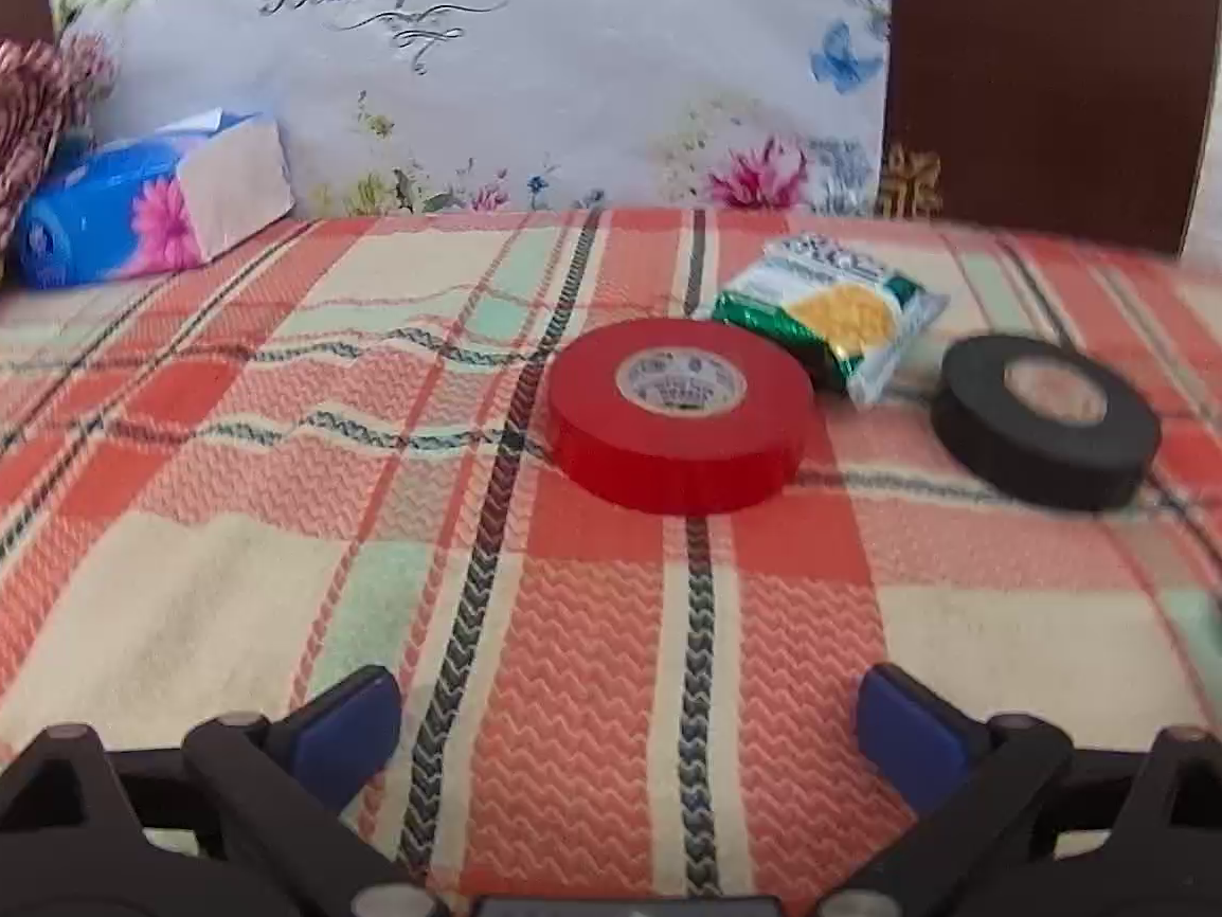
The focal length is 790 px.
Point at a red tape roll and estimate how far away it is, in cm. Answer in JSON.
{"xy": [672, 415], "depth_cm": 20.3}
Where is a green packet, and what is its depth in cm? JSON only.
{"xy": [848, 315], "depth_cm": 23.1}
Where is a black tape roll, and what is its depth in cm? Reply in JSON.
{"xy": [1048, 425], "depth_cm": 20.6}
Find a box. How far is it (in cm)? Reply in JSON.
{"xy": [166, 199], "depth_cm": 30.8}
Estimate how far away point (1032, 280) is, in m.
0.318
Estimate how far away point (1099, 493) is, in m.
0.196
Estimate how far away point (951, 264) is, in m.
0.325
